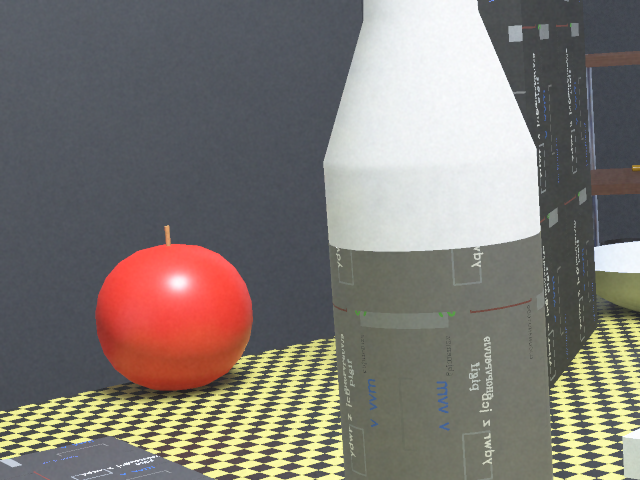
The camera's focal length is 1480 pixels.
The range from the camera to the point at [275, 422] is 68.6 centimetres.
Seen from the camera, of the point at [521, 98] and the point at [0, 346] the further one is the point at [0, 346].
The depth of the point at [465, 168] is 39.0 centimetres.
From the viewpoint of this photo, the point at [479, 408] is 39.9 centimetres away.
Of the point at [328, 348] and the point at [356, 367], the one in front from the camera's view is the point at [356, 367].
